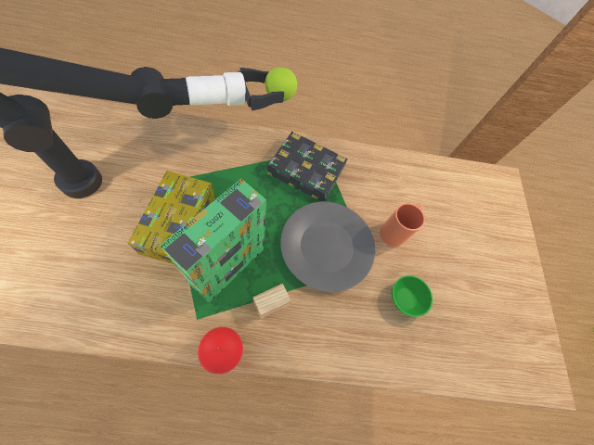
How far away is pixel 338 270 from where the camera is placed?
2.309ft

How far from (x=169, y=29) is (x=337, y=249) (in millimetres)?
2273

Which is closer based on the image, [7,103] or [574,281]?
[7,103]

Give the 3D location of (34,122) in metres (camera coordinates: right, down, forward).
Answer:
(-0.437, -0.166, 0.527)

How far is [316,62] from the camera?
223.6 cm

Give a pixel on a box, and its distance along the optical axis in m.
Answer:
(169,212), 0.648 m

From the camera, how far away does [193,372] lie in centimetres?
133.7

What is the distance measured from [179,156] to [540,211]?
2091 mm

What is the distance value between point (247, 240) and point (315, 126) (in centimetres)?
156.9

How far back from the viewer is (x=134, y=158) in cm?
76.9

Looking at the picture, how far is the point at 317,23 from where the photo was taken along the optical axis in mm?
2424

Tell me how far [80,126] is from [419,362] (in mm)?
962

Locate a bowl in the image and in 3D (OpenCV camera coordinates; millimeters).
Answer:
[412, 296], at (255, 163, 699)

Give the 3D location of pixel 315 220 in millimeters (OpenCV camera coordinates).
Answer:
(43, -5, 747)

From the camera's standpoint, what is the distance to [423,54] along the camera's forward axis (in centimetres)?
241.5

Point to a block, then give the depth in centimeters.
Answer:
(271, 300), 62.1 centimeters

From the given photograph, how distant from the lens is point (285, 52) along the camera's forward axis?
224.4cm

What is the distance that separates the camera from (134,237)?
61.7 centimetres

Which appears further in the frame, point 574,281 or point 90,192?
point 574,281

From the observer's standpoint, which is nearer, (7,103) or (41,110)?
(7,103)
